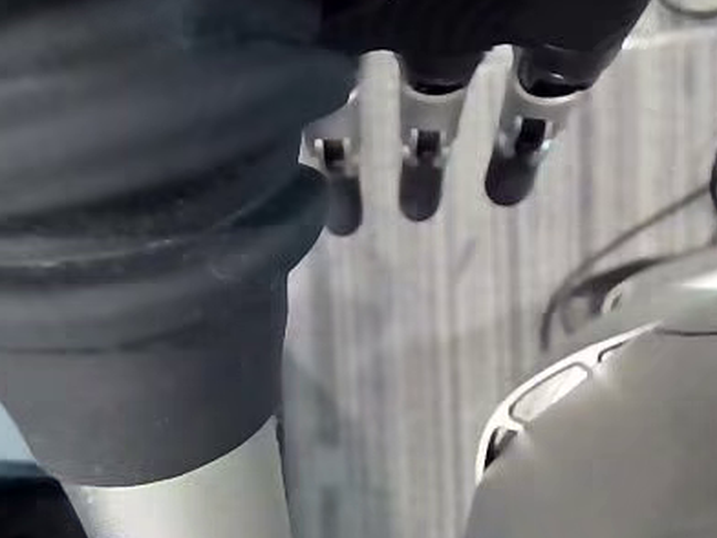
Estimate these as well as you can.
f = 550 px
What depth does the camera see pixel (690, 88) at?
530mm
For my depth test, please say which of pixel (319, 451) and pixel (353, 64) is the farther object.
Pixel (319, 451)
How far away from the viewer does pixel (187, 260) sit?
57mm
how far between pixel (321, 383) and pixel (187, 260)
644mm
